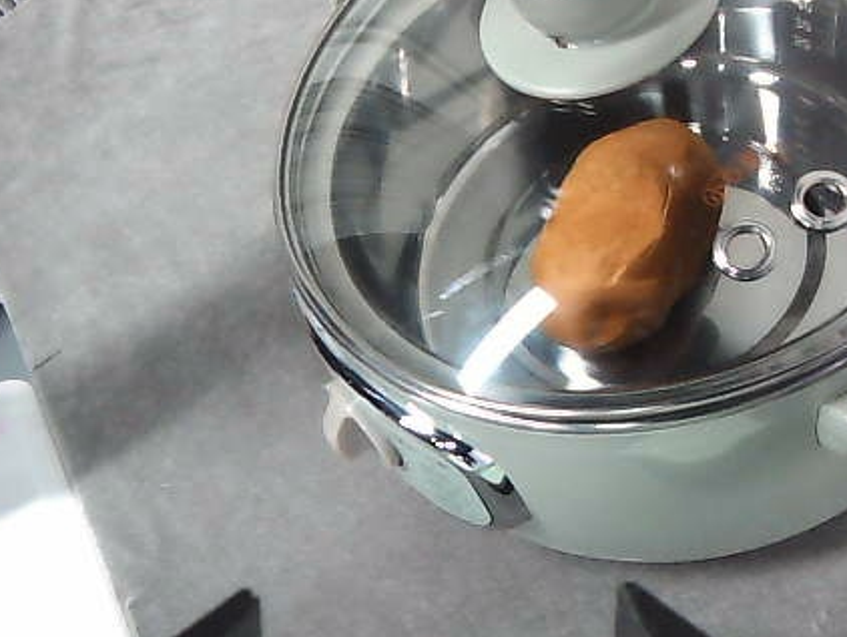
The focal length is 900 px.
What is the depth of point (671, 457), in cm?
25.2
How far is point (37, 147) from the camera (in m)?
0.604
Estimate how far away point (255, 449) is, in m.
0.440
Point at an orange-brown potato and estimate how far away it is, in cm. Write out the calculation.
Position in the image: (625, 246)
Edges: (581, 351), (676, 123)
Size in the image = sqrt((676 - 581)**2 + (351 - 123)**2) = 247 px
Physical size ~ 8.7 cm
Distance = focal length * physical size / size in the image = 900 * 8.7 / 247 = 31.7 cm
